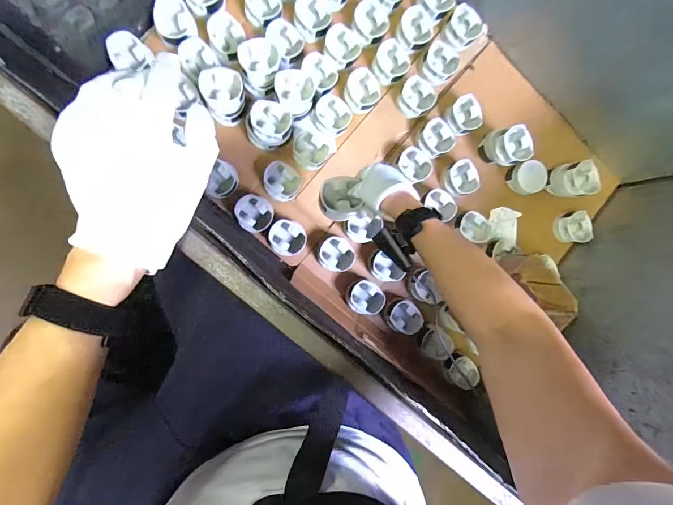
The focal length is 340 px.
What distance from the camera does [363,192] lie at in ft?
1.740

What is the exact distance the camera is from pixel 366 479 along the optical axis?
346 mm

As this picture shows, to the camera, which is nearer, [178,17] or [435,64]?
[178,17]

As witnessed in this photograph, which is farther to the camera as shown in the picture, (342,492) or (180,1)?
(180,1)

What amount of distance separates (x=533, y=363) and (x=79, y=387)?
334 millimetres

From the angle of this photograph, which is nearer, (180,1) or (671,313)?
(671,313)

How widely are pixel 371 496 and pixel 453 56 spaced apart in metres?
0.806

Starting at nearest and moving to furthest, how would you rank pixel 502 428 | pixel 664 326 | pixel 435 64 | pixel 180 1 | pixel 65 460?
1. pixel 65 460
2. pixel 502 428
3. pixel 664 326
4. pixel 180 1
5. pixel 435 64

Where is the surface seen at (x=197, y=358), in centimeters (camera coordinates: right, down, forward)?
(-16.8, 12.9, 41.2)

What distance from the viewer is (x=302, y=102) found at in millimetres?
669

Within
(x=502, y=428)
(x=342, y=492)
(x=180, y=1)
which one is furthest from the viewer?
(x=180, y=1)

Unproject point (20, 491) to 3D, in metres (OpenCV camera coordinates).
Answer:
(-0.188, 0.142, 0.202)

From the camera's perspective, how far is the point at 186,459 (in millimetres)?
378

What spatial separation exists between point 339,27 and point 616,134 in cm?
72.0

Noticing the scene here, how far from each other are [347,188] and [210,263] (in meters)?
0.355

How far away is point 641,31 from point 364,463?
936 mm

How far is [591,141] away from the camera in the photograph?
0.896m

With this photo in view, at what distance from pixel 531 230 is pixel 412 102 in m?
0.449

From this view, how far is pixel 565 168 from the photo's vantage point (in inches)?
30.33

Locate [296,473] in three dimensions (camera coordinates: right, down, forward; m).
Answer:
(-0.037, 0.203, 0.313)

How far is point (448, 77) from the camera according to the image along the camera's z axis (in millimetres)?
751

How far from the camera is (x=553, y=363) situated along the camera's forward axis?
0.258 m

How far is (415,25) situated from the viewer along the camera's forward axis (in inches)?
28.92
